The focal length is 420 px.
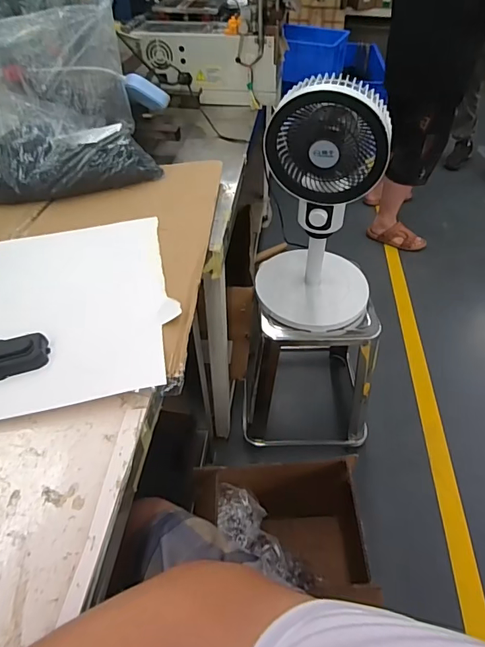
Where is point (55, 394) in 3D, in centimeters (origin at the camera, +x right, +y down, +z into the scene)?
(-23.1, 8.5, 55.0)

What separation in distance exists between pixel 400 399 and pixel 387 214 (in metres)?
0.925

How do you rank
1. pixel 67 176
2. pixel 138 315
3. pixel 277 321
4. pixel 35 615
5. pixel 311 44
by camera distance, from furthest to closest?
pixel 311 44 > pixel 277 321 > pixel 67 176 > pixel 138 315 > pixel 35 615

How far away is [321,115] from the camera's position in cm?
73.7

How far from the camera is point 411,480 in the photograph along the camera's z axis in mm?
1187

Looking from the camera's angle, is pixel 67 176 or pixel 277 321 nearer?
pixel 67 176

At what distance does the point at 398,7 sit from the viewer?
57.43 inches

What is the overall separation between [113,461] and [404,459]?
38.52 inches

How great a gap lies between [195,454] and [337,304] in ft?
1.634

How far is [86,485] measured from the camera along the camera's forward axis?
18.29 inches

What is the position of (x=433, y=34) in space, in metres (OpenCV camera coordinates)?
(0.670, -1.012, 1.371)

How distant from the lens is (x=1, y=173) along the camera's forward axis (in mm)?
787

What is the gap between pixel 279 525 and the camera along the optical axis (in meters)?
1.184

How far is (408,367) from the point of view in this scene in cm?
147.8

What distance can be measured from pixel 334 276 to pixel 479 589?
821 mm

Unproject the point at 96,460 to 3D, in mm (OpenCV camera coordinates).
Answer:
(-156, 145, 482)

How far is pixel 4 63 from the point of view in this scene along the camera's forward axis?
78.0 centimetres

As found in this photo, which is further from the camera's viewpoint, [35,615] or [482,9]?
[482,9]

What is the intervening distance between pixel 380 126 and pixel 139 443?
1.925 ft

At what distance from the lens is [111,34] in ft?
2.614

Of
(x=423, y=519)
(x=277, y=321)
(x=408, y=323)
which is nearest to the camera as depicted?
(x=277, y=321)

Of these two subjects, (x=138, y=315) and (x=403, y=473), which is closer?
(x=138, y=315)

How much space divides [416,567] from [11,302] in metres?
1.075
